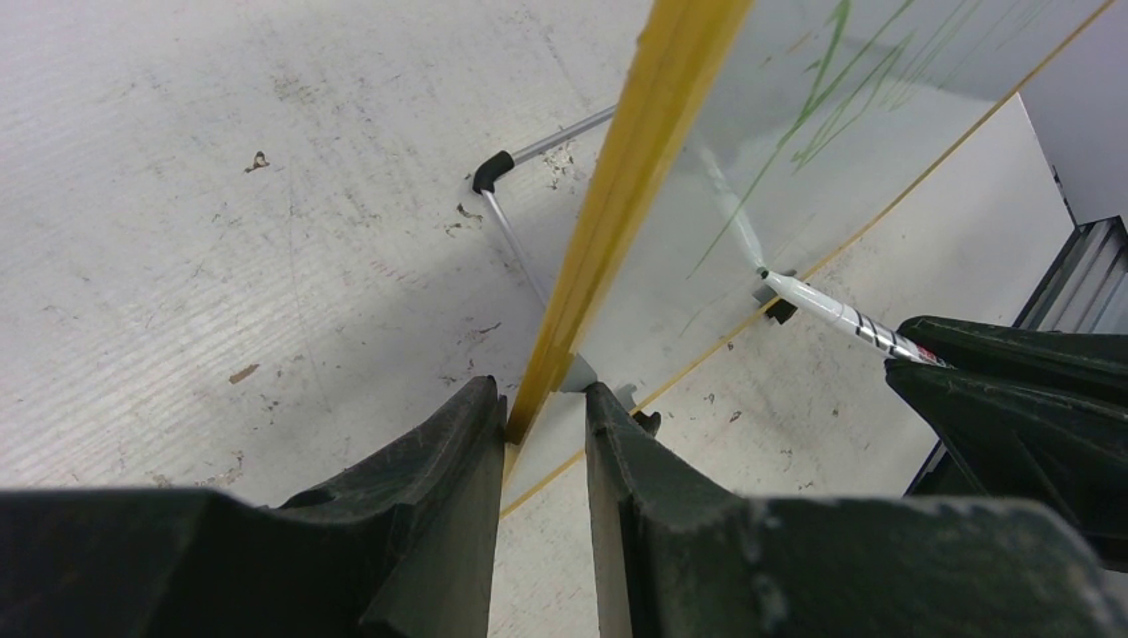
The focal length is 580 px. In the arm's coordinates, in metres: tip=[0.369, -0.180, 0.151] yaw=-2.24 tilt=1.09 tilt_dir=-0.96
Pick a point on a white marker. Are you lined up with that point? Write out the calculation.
White marker: at (832, 311)
Going straight down, the gripper lands at: (412, 394)
Error right in the image ≈ 0.109 m
Error up in the image ≈ 0.029 m
Image right, in the arm's axes = (cos(yaw), sin(yaw)) = (cos(-2.24), sin(-2.24)) = (-0.620, -0.784)
Image up, in the arm's axes = (-sin(yaw), cos(yaw)) = (0.784, -0.620)
Move = error right × image right + error up × image up = 0.109 × (-0.620, -0.784) + 0.029 × (0.784, -0.620) = (-0.045, -0.103) m
Target = tip + move = (0.369, -0.180) + (-0.045, -0.103) = (0.324, -0.283) m
Distance to move = √((-0.045)² + (-0.103)²) = 0.112 m
Lined up (within 0.02 m)? 0.112 ≥ 0.02, so no
